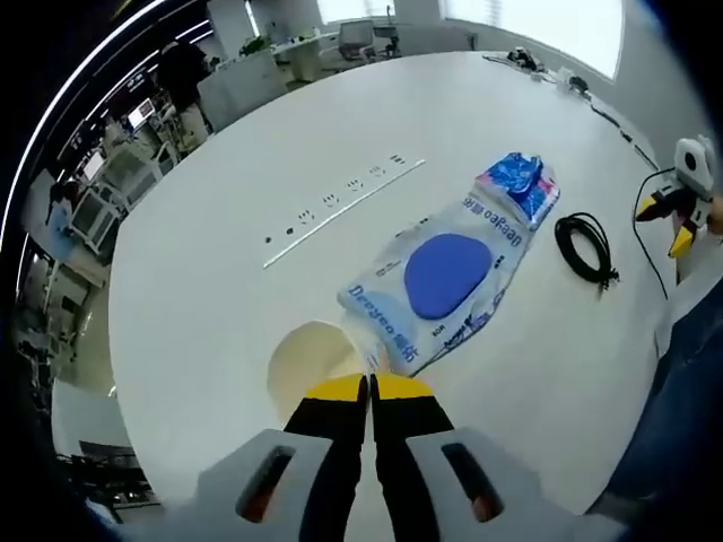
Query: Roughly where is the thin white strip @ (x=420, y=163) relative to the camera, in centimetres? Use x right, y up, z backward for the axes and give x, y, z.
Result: (8.0, 16.4, -33.9)
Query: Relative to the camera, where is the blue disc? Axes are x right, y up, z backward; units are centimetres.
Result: (7.6, -0.3, -23.7)
